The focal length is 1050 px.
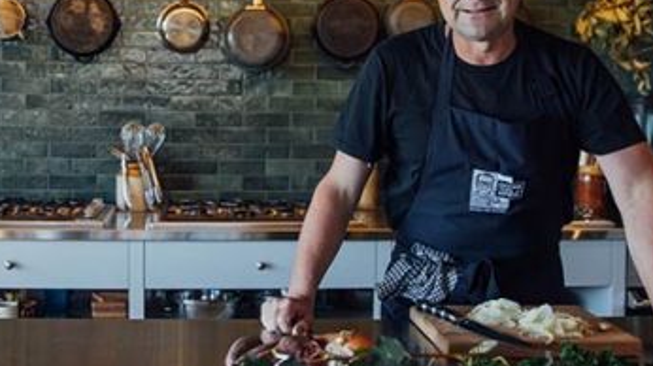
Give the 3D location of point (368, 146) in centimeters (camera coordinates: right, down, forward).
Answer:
(10, -9, 260)

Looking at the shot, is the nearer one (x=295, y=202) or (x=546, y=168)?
(x=546, y=168)

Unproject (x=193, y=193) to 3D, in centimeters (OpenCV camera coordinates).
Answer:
(-59, 5, 465)

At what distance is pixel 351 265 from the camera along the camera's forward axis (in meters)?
3.97

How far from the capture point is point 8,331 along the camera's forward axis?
85.7 inches

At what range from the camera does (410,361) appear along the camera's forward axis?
1500 mm

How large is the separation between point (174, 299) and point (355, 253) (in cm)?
76

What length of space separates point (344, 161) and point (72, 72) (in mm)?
2320

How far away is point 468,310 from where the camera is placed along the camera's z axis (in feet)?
7.06

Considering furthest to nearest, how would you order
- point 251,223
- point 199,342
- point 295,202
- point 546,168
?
point 295,202
point 251,223
point 546,168
point 199,342

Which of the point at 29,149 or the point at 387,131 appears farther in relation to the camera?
the point at 29,149

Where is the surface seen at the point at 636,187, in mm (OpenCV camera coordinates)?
(705, 9, 2447)

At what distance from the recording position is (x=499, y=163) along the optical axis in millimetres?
2585

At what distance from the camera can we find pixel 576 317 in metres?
2.07

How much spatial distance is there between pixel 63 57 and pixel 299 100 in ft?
3.49

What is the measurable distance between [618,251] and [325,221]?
77.1 inches

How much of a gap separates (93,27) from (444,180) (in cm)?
236

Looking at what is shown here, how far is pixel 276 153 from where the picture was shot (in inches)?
185

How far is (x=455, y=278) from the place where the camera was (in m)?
2.54

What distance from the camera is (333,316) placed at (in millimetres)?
4256

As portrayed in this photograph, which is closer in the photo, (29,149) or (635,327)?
(635,327)

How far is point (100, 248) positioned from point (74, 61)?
107 cm

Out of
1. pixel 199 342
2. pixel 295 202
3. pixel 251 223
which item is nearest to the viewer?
pixel 199 342
